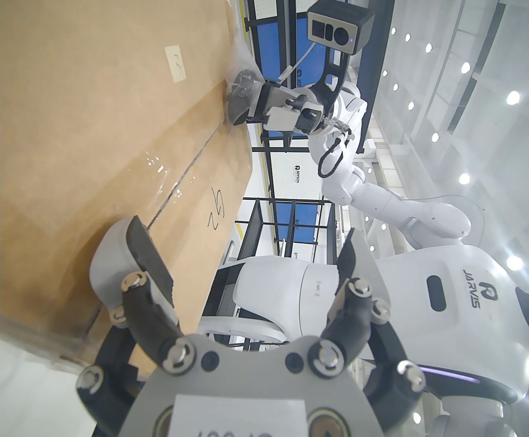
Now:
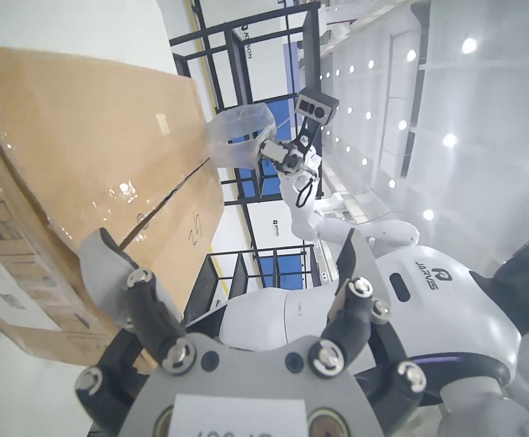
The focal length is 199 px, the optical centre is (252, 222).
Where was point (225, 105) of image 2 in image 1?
[258, 15]
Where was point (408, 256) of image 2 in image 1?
[455, 259]
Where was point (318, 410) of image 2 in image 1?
on the gripper
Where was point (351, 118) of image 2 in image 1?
[408, 48]
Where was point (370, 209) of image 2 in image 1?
[404, 163]
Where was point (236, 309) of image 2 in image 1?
[252, 271]
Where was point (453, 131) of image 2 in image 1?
[521, 87]
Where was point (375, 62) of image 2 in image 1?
out of view
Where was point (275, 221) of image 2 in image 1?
[297, 166]
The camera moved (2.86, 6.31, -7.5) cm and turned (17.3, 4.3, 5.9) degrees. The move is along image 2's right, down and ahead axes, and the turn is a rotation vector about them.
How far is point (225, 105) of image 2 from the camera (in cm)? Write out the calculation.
In image 1: (258, 15)
Lens distortion: too large to triangulate
Depth by eye ~ 280.3 cm
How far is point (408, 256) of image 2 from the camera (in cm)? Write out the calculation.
In image 1: (455, 259)
Lens distortion: too large to triangulate
Depth by eye ~ 42.9 cm
